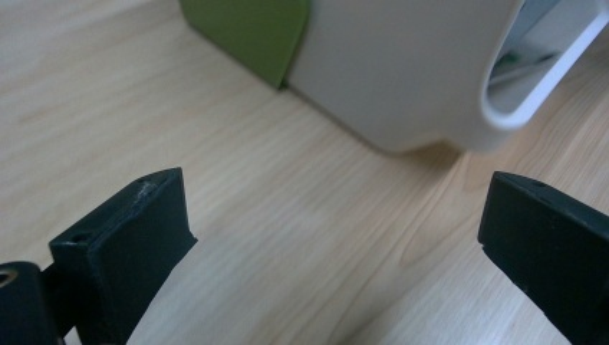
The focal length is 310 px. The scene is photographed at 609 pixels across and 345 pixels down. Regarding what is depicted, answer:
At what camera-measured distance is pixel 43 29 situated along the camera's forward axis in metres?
0.261

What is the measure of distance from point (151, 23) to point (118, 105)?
0.100 metres

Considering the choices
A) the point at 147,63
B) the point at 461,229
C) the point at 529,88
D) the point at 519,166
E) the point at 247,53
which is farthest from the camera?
the point at 147,63

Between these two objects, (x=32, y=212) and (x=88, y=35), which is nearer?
(x=32, y=212)

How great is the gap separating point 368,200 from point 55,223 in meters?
0.162

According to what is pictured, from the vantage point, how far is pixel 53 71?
0.750 feet

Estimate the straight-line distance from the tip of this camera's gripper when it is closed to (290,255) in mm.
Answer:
49

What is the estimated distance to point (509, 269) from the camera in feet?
0.253

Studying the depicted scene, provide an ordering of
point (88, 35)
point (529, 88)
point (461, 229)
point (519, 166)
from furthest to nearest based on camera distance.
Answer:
point (88, 35)
point (519, 166)
point (461, 229)
point (529, 88)

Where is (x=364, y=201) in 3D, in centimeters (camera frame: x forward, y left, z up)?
(16.4, -3.1, -1.5)

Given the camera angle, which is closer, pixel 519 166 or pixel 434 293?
pixel 434 293

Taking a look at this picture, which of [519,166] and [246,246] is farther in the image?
[519,166]

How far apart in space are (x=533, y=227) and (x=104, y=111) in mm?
234

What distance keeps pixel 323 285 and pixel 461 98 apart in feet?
0.318

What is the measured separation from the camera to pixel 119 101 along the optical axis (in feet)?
0.687

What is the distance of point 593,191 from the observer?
0.166m

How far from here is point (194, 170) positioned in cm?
17.7

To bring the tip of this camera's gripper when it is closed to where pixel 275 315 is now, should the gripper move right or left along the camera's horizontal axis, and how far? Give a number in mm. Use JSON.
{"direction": "left", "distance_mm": 22}

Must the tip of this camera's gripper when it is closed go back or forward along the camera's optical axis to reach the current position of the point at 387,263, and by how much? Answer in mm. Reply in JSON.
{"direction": "forward", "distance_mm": 31}

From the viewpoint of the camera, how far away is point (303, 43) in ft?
0.555

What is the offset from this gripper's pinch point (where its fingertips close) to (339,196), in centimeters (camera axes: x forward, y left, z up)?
(5.2, -0.9, -0.5)

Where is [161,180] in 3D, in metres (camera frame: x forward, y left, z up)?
(0.080, 0.037, -0.002)

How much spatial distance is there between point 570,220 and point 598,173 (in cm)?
15.7

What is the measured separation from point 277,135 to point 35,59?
0.206 m

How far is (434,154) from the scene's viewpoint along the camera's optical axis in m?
0.181

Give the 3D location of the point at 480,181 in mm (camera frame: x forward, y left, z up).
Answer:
(170, -96, -5)

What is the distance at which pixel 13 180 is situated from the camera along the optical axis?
174 mm
